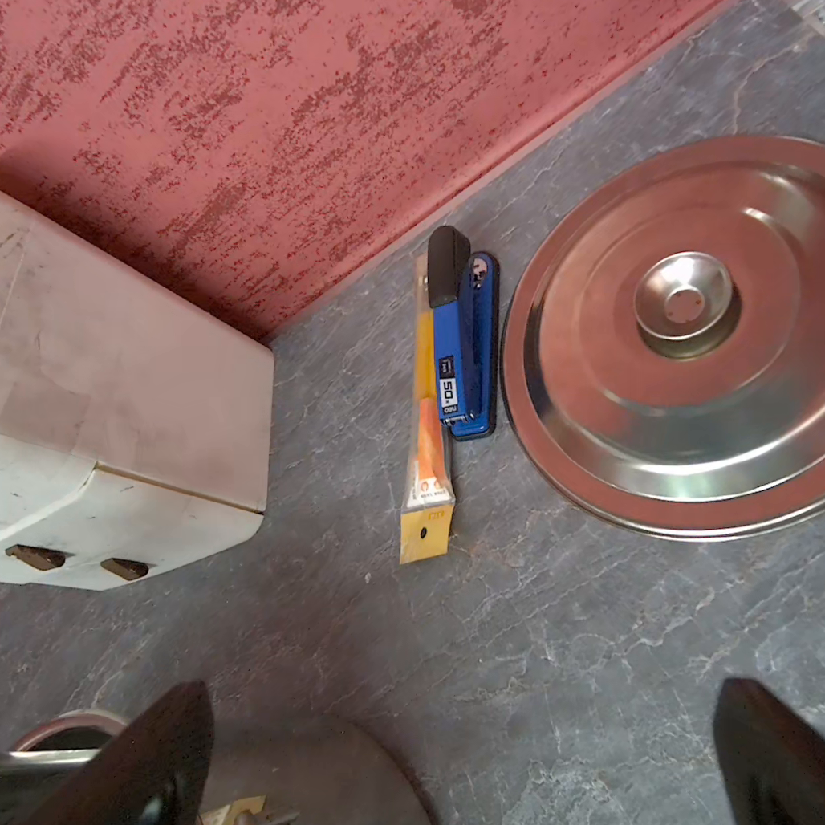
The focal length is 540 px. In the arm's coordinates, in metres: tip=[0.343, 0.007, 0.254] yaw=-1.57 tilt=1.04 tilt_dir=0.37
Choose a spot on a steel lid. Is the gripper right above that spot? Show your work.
Steel lid: pixel (729, 341)
Spot straight below the gripper: (705, 706)
Gap right in the image ≈ 0.051 m
Gap up in the image ≈ 0.178 m
Image right, in the arm's axes = (cos(yaw), sin(yaw)) = (cos(-1.57), sin(-1.57)) = (0.001, -1.000)
Image up, in the arm's axes = (-sin(yaw), cos(yaw)) = (1.000, 0.001)
Move = gap right × image right + gap up × image up = 0.051 × (0.001, -1.000) + 0.178 × (1.000, 0.001) = (0.178, -0.051) m
New position = tip + move = (0.343, 0.007) + (0.178, -0.051) = (0.521, -0.044) m
Length of the move = √(0.178² + (-0.051)²) = 0.185 m
Lined up (within 0.02 m)? 0.185 ≥ 0.02, so no
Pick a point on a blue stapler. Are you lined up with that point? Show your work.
Blue stapler: pixel (461, 274)
Spot straight below the gripper: (705, 706)
Gap right in the image ≈ -0.110 m
Gap up in the image ≈ 0.269 m
Image right, in the arm's axes = (cos(yaw), sin(yaw)) = (cos(-1.57), sin(-1.57)) = (0.001, -1.000)
Image up, in the arm's axes = (-sin(yaw), cos(yaw)) = (1.000, 0.001)
Move = gap right × image right + gap up × image up = -0.110 × (0.001, -1.000) + 0.269 × (1.000, 0.001) = (0.269, 0.110) m
New position = tip + move = (0.343, 0.007) + (0.269, 0.110) = (0.612, 0.117) m
Length of the move = √(0.269² + 0.110²) = 0.291 m
Lined up (within 0.02 m)? 0.291 ≥ 0.02, so no
